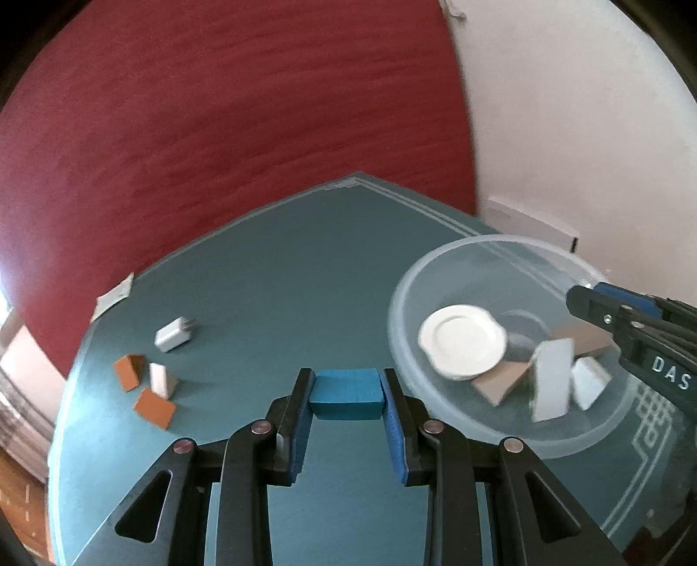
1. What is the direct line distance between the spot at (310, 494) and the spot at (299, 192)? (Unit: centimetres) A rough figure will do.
57 cm
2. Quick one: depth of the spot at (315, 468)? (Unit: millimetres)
138 mm
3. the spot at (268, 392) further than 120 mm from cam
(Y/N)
Y
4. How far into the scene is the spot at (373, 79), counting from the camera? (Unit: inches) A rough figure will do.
19 in
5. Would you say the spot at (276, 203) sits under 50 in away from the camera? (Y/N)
Y
